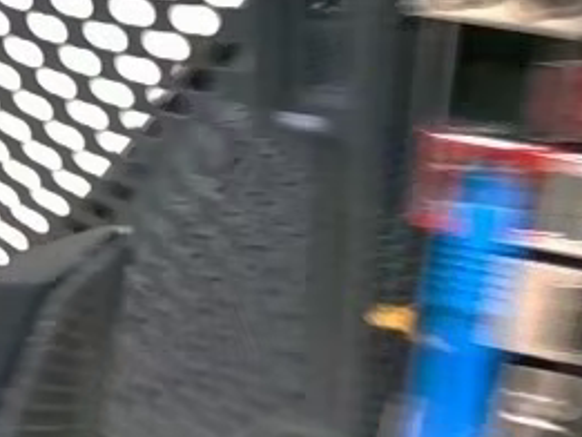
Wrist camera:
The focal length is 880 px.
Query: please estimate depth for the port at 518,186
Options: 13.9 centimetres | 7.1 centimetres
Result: 13.9 centimetres
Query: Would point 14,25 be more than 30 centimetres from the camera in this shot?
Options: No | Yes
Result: No
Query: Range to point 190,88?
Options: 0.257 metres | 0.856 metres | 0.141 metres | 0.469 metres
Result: 0.141 metres
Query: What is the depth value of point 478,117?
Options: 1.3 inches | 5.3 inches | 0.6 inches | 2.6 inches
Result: 5.3 inches
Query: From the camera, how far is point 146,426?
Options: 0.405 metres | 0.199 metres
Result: 0.199 metres
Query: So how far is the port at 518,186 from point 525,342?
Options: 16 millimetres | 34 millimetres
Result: 34 millimetres
